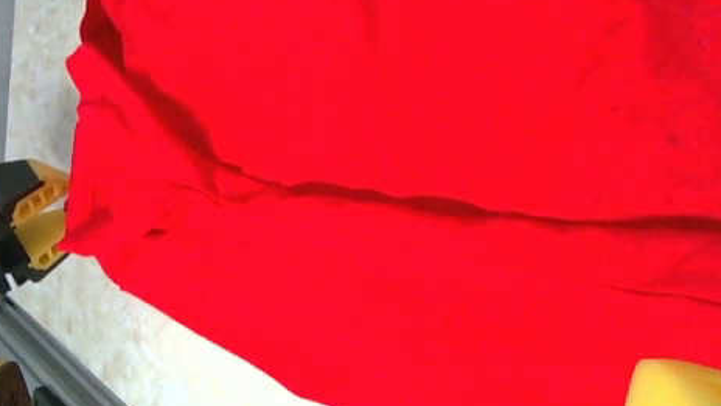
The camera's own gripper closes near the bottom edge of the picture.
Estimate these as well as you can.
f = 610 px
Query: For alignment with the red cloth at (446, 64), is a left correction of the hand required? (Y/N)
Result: N.
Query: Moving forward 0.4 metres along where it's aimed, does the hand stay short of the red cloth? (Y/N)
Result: N.
